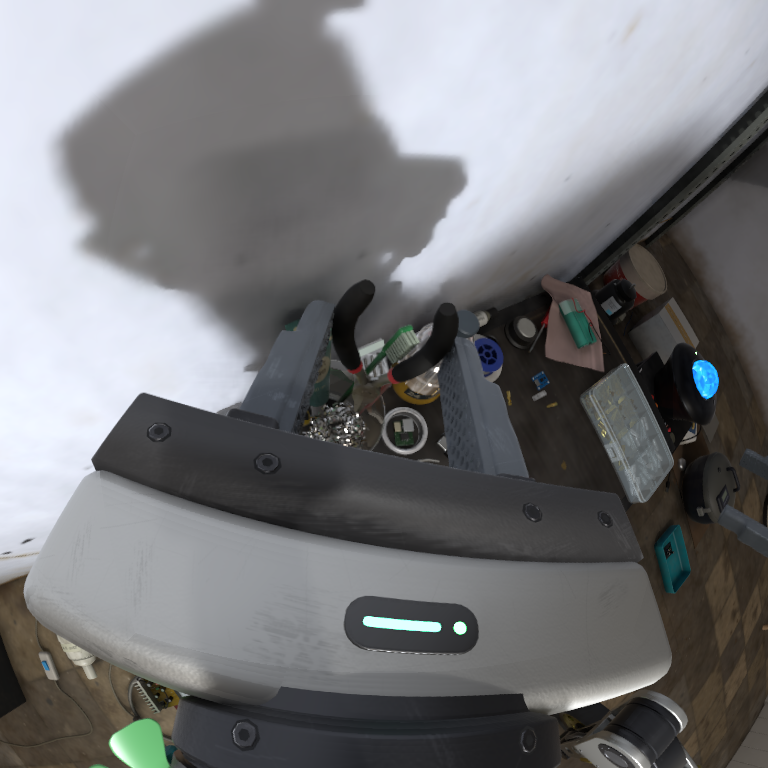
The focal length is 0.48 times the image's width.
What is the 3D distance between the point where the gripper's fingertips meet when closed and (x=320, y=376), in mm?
117

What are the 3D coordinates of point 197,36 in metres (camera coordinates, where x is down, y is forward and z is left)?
(-0.080, 0.050, 0.043)

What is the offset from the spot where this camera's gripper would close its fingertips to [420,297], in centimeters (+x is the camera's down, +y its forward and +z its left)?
(-5.3, 14.6, -2.8)

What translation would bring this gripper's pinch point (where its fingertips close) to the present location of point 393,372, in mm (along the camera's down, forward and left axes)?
(13, 24, -2)

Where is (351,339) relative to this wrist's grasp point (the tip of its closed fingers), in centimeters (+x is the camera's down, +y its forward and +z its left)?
(0.0, 0.1, 1.6)

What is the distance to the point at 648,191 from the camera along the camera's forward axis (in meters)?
0.324

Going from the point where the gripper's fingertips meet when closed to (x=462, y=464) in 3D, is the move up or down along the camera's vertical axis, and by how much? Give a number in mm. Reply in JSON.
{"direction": "down", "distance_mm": 42}

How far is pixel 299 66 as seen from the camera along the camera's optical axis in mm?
73

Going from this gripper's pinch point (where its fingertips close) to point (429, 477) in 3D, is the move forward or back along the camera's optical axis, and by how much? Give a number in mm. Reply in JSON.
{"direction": "back", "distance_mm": 85}

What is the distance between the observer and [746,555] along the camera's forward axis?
33.14 inches

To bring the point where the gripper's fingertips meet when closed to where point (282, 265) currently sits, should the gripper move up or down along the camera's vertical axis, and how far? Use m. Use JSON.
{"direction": "up", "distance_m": 0.037}

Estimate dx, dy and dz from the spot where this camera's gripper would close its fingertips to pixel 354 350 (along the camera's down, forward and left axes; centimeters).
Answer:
(0.4, 1.1, 1.5)

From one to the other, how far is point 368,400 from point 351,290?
0.312ft

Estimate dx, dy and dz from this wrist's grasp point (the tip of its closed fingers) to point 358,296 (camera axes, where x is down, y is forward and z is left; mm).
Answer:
(-12, -28, 11)

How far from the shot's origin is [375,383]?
0.189 meters

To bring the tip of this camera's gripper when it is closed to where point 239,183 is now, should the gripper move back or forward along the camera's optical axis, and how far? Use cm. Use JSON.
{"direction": "back", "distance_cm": 4.8}

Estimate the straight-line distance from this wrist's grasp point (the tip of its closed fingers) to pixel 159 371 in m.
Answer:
0.129

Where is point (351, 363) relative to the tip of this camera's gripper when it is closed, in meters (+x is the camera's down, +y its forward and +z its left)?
(0.009, 0.016, 0.017)
